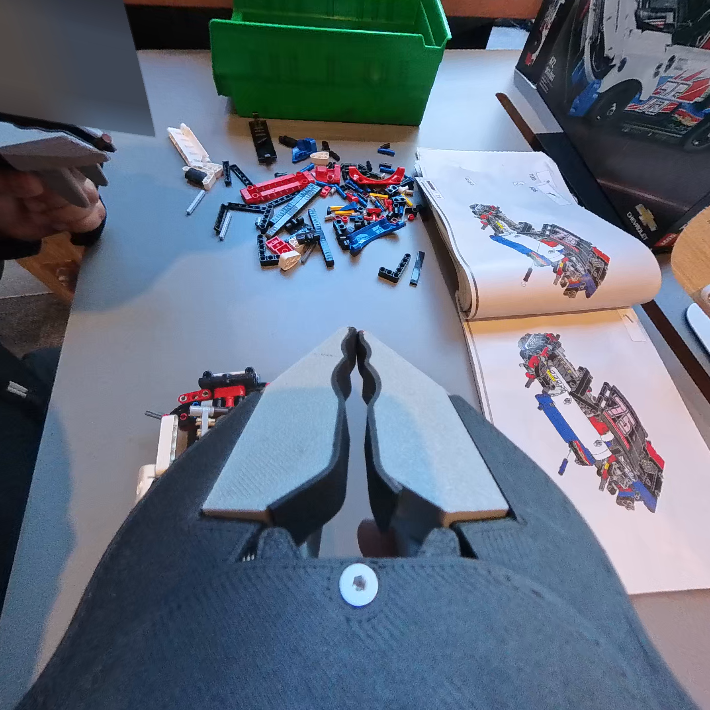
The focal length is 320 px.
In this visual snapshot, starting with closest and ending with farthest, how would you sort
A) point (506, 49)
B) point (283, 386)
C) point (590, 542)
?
point (590, 542)
point (283, 386)
point (506, 49)

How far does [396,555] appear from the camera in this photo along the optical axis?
0.23 m

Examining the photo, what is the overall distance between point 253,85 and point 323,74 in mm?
94

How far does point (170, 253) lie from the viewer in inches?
13.66

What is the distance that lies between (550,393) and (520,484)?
26.4cm

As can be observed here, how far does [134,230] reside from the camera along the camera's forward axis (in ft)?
1.17

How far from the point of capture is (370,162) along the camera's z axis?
1.454 feet

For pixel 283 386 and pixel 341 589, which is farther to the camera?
pixel 283 386

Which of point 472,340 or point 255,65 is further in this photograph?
point 255,65

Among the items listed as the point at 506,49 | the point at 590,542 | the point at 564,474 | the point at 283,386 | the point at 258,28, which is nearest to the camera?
the point at 590,542

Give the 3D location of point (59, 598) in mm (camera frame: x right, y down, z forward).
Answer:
(-192, 159, 204)

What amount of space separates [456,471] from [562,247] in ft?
1.11

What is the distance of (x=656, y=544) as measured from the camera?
23.7cm

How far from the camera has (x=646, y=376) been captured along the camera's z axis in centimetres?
30.4

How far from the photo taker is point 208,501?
0.07 m

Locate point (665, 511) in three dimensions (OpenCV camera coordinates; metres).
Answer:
(0.247, 0.125, 0.248)

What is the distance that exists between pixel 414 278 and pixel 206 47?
59.8cm

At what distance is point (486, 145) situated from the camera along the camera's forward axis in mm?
479

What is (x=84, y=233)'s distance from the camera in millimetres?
332

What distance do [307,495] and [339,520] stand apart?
193 millimetres

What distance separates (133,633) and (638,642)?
0.07 m

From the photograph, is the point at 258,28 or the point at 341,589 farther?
the point at 258,28

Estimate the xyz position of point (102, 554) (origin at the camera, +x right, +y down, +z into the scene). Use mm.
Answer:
(-173, 138, 217)
